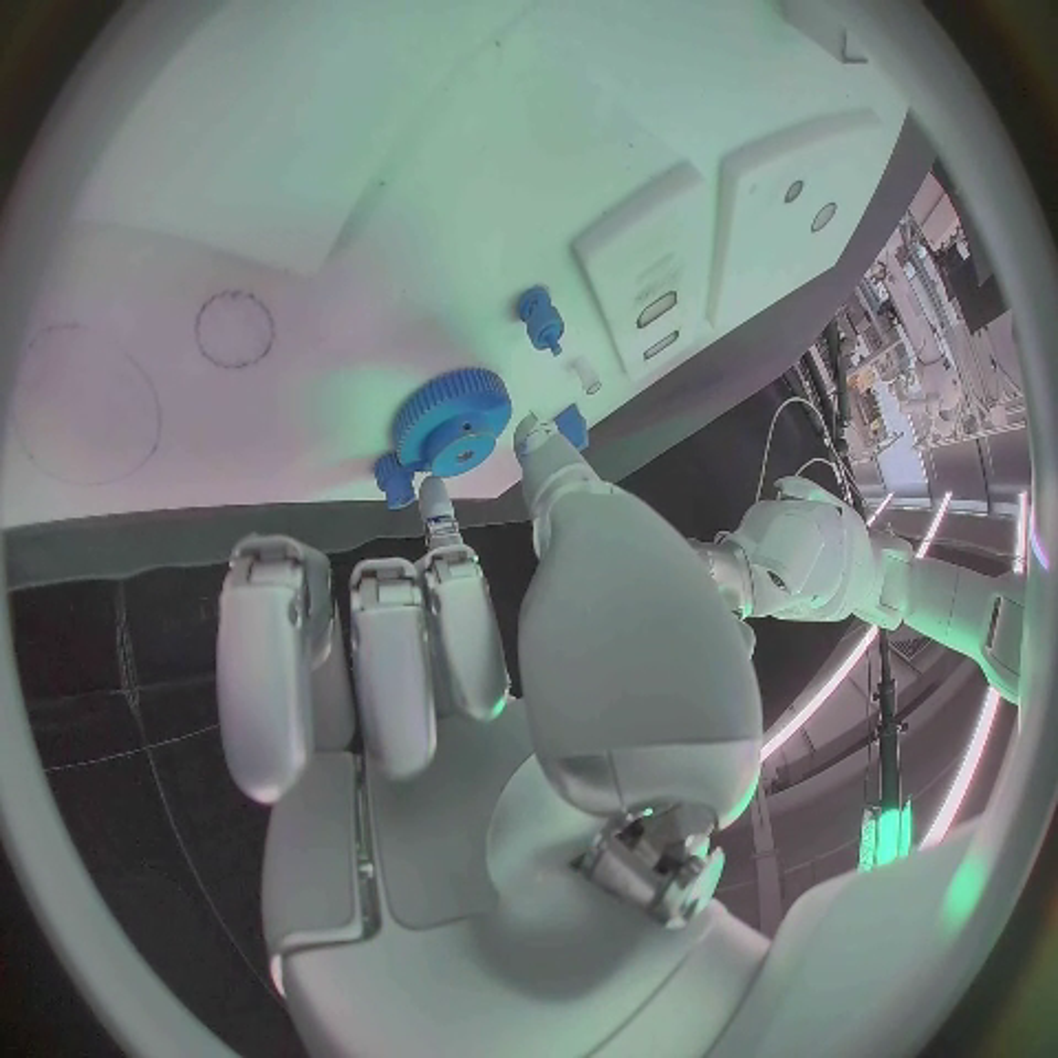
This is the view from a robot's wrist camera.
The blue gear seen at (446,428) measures 6 cm across.
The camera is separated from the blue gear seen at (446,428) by 13 cm.
